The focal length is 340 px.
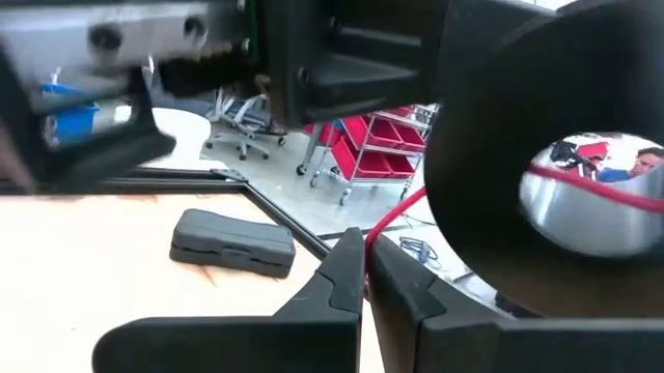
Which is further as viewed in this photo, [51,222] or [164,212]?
[164,212]

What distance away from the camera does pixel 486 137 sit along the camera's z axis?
0.07 meters

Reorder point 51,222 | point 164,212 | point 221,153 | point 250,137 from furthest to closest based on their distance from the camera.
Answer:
point 250,137 → point 221,153 → point 164,212 → point 51,222

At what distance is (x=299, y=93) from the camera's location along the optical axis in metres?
0.10

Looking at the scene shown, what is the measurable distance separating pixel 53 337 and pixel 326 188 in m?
3.22

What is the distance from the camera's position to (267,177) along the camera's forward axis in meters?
3.22

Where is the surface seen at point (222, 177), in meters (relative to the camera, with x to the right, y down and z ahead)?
(-0.227, -0.022, 0.685)

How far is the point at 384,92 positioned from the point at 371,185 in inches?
158.55

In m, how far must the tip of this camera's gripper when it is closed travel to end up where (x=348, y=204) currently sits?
3.13

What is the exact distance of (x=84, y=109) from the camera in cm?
7.1

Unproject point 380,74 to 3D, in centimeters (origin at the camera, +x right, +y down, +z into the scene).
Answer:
(1.3, -3.3, 9.6)

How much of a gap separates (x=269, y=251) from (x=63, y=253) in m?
0.23

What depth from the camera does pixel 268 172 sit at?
3.37 metres

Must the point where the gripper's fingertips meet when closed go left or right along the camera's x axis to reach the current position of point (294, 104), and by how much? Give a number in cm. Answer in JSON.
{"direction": "left", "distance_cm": 2.2}

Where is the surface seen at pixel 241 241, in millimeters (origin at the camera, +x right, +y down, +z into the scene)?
(-120, 70, 437)

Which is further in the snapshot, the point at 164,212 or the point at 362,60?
the point at 164,212

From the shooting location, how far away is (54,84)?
0.06 m

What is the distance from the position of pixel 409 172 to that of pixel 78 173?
3.80m

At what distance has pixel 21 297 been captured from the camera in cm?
30.2

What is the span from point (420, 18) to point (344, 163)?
317.0 centimetres

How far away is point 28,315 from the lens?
11.33 inches

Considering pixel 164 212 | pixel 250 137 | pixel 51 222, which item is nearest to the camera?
pixel 51 222

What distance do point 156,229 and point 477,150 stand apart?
0.49 m

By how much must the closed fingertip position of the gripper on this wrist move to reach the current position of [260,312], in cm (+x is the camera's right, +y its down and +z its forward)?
(-9.4, 12.3, 27.4)

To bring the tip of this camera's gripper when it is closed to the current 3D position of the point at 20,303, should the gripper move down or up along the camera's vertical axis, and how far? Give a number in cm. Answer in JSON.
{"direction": "down", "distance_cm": 8.4}

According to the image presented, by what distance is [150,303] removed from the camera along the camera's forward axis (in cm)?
34.4

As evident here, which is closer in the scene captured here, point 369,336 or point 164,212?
point 369,336
